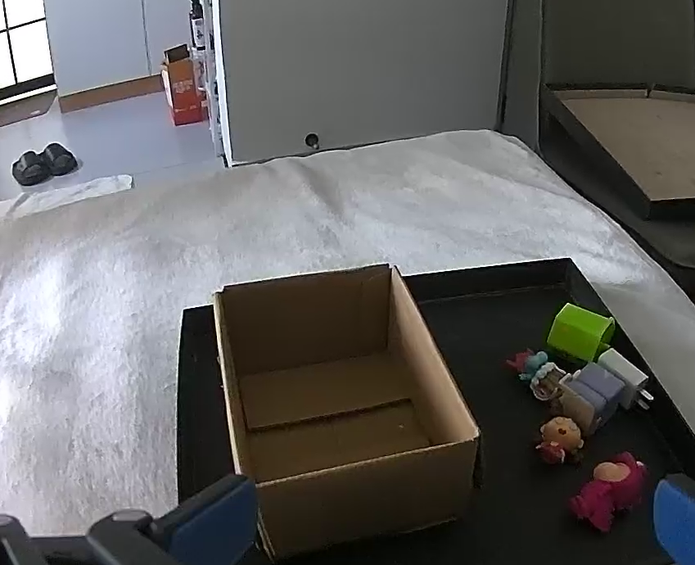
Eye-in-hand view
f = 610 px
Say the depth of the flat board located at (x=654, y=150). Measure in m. Approx. 0.890 metres.
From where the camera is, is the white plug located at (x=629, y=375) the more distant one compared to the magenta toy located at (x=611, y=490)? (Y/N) Y.
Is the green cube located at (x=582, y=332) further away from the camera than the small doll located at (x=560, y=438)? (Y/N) Y.
